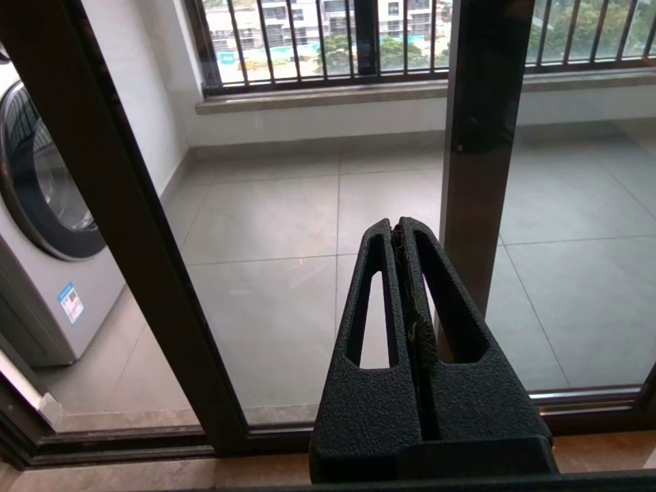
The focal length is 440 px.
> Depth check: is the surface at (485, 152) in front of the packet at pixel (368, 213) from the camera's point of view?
I can't see the packet here.
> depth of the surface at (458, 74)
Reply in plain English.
It's roughly 18.0 inches from the lens.
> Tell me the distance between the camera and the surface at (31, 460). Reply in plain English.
The camera is 42.3 inches from the surface at (31, 460).
